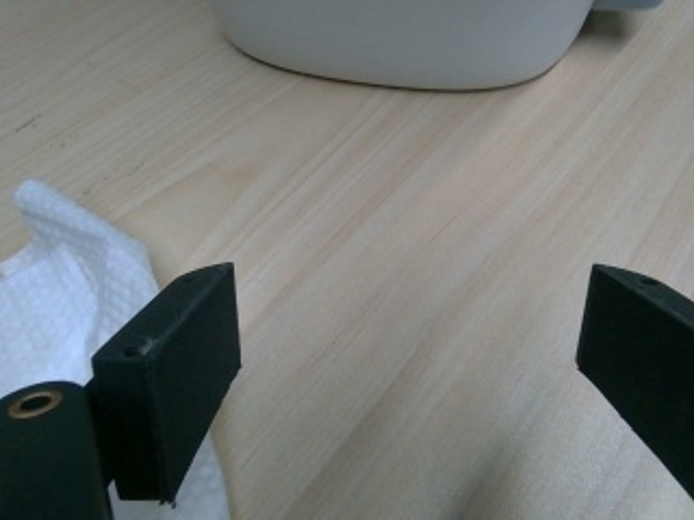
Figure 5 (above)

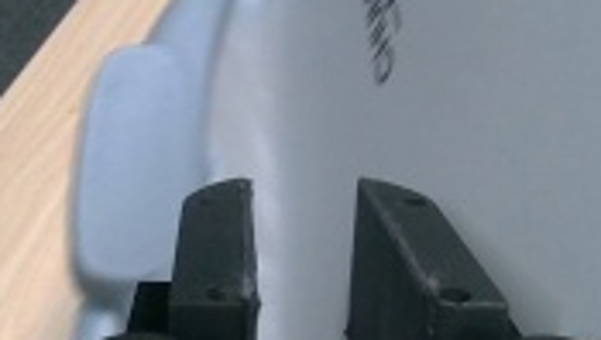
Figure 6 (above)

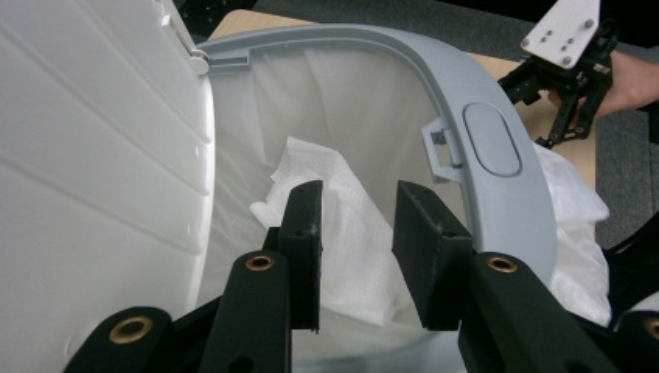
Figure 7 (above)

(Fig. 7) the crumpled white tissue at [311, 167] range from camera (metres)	0.253
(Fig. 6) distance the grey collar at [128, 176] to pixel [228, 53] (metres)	0.049
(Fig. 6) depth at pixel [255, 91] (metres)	0.199
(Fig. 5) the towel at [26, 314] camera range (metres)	0.153
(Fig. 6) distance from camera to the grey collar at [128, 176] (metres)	0.167
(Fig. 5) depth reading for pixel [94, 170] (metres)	0.198
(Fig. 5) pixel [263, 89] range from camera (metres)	0.218
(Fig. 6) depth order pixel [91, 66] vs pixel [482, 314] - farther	pixel [91, 66]
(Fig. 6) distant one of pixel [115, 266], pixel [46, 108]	pixel [46, 108]
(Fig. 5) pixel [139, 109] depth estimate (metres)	0.217
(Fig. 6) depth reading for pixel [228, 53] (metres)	0.198
